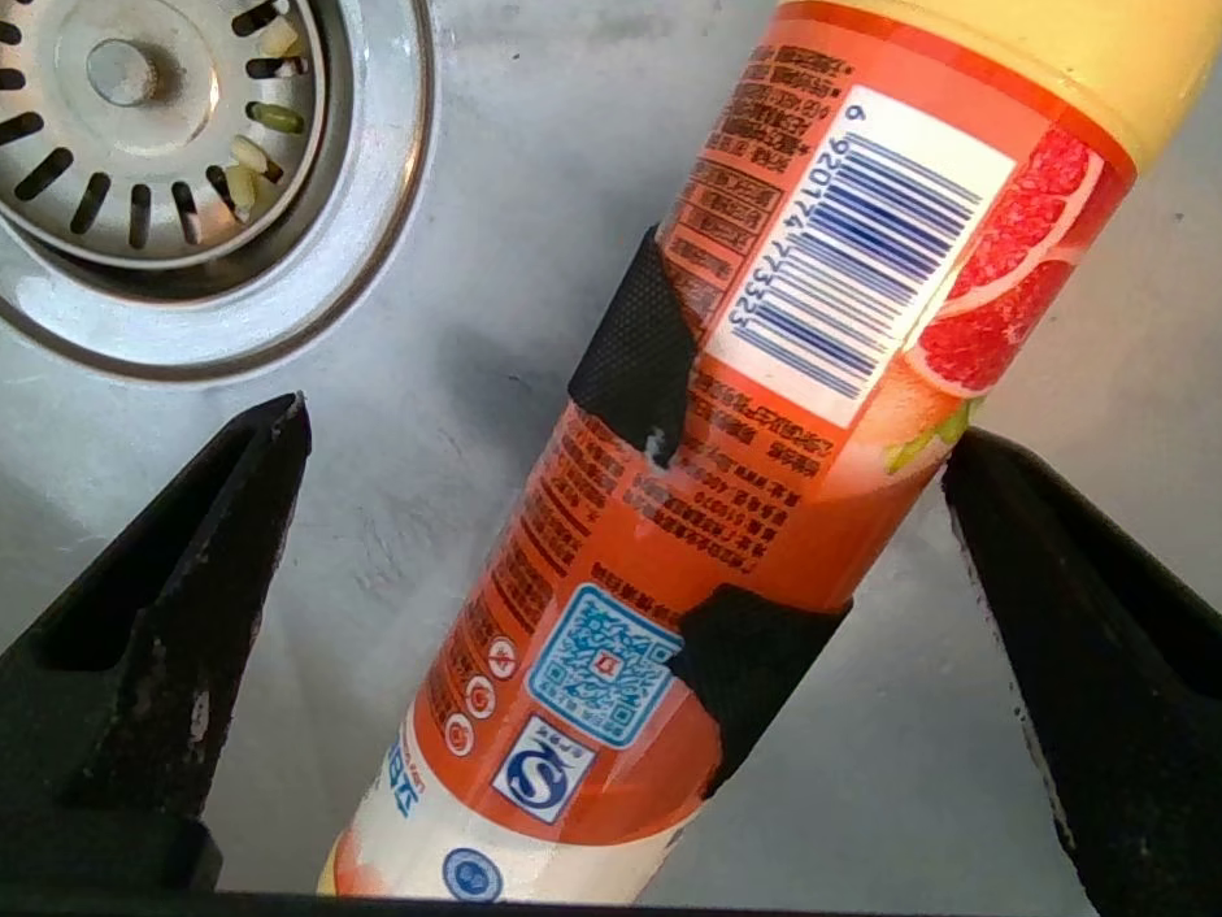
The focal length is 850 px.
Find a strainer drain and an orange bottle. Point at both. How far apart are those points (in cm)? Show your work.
Strainer drain: at (126, 111), depth ≈ 16.8 cm
Orange bottle: at (812, 255), depth ≈ 10.0 cm
Difference in the image plane ≈ 12.5 cm
Depth difference = 16.8 - 10.0 = 6.8 cm
Straight-line distance = sqrt(difference in the image plane^2 + depth difference^2) = sqrt(12.5^2 + 6.8^2) = 14.2 cm
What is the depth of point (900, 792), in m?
0.175
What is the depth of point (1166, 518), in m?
0.152
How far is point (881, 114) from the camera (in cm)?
9.6
